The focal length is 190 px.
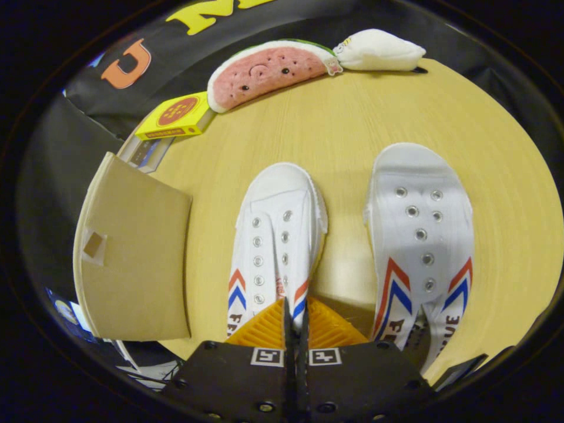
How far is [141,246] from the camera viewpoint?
175 millimetres

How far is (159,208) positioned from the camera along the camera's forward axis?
0.706 feet

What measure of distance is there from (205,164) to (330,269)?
30.1 centimetres

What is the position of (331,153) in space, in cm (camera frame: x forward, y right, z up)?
(20.8, 5.6, 7.8)

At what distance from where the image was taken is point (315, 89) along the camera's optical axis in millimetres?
295

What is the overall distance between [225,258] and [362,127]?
0.827 ft

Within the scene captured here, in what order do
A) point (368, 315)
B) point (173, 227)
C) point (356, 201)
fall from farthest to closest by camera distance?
point (173, 227) > point (356, 201) > point (368, 315)

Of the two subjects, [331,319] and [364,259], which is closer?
[331,319]

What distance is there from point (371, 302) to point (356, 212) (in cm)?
9.3

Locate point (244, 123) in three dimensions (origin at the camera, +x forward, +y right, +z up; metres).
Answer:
(0.333, -0.078, 0.200)

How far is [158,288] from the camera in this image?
179 millimetres

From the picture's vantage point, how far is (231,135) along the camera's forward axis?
33.2 centimetres

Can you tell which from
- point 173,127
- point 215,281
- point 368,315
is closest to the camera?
point 368,315

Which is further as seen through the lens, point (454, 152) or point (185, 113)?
point (185, 113)

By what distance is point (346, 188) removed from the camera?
0.590ft

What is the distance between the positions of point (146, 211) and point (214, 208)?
3.99 inches

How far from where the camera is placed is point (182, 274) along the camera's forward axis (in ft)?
0.776

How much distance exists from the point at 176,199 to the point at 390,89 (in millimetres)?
403

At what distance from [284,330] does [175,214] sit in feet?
0.754

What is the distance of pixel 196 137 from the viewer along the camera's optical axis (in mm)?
400

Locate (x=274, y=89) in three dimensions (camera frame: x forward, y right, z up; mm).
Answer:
(318, -25, 296)

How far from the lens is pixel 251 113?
13.36 inches

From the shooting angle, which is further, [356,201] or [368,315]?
[356,201]
